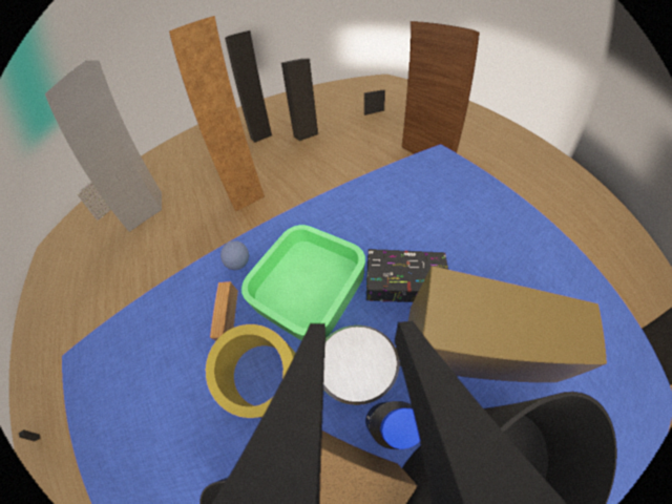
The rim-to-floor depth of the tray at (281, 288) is 1 inch.
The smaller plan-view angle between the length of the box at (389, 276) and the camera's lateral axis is 6°.
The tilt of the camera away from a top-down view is 37°.
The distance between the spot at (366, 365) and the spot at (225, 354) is 6 inches.
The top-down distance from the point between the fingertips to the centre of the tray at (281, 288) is 5 inches.
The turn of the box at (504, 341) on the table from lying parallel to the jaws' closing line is 17°.
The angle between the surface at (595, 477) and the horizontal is 89°.
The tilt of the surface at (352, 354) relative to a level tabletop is 0°.
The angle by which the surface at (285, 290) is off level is 0°.
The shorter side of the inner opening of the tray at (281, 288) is 4 inches.
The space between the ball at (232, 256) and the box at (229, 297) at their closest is 1 inch.
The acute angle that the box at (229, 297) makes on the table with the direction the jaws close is 85°.
